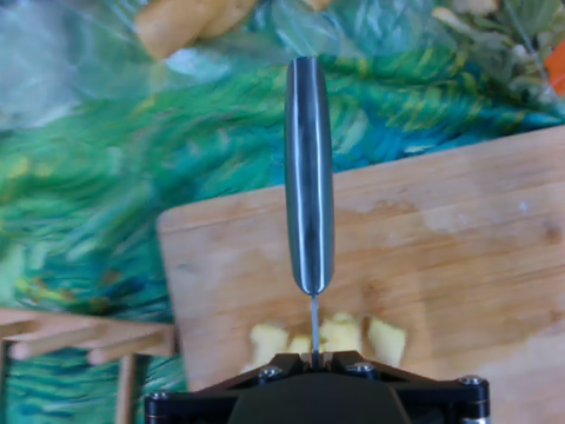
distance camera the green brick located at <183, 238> no green brick in view
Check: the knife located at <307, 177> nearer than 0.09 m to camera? no
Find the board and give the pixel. <505, 259>
